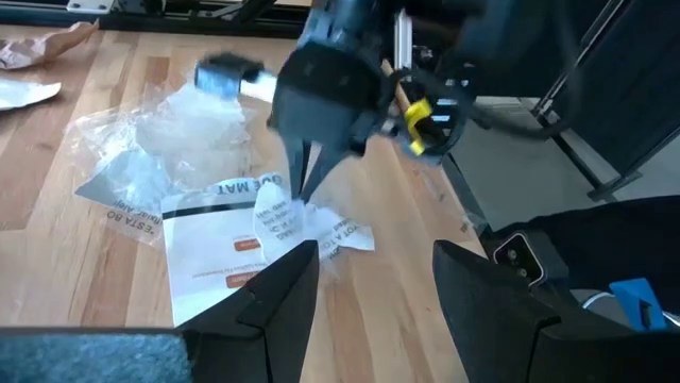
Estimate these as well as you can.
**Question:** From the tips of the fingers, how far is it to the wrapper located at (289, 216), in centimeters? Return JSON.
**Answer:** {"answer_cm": 22.6}

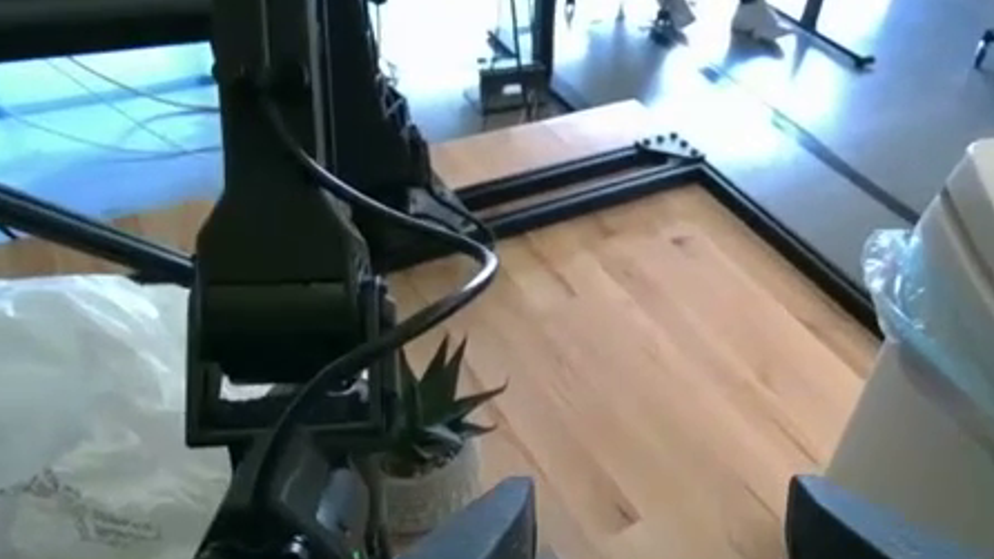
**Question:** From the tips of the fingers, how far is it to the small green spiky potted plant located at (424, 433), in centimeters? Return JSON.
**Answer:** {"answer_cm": 36.7}

